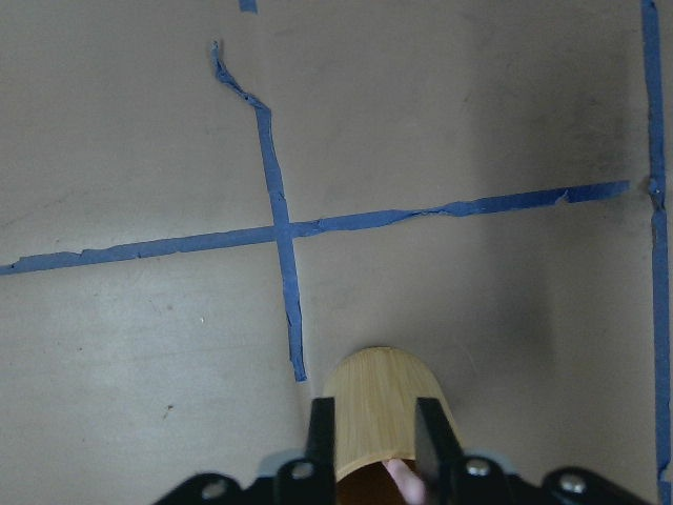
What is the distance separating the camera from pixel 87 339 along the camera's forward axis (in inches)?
12.74

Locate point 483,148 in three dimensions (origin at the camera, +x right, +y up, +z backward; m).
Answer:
(0.086, 0.062, -0.299)

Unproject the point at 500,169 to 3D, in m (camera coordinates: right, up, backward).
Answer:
(0.097, 0.049, -0.301)

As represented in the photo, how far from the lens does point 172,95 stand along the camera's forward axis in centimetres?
29.8

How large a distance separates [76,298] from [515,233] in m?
0.29

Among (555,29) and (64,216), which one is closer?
(555,29)

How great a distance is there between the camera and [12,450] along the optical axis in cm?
33.8

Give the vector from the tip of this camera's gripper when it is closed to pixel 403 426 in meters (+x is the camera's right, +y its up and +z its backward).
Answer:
(0.016, -0.019, -0.055)

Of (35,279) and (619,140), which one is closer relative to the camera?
(619,140)

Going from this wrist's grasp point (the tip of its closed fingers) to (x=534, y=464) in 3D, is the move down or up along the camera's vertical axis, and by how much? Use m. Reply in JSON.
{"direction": "down", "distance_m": 0.087}

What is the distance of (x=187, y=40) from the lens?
0.29 metres

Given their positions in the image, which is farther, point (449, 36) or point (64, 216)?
point (64, 216)

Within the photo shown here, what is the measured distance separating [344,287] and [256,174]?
0.09 metres

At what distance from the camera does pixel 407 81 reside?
29.4cm

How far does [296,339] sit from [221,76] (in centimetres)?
17.2

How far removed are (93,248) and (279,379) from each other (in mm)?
148

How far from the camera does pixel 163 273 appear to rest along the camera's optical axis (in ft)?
1.03

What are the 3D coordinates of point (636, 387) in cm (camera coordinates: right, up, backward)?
(19.5, -9.2, -32.1)

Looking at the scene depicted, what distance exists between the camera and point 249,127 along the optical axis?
0.984 ft

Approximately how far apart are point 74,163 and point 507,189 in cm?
27.2

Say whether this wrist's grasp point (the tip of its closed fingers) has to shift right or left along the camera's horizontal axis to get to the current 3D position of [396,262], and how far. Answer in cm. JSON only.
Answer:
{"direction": "right", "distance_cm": 2.4}

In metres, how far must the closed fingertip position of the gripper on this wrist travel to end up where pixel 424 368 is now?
0.15

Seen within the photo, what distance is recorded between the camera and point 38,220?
0.31 m

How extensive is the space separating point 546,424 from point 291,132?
256 mm

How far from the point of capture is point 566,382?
1.055ft
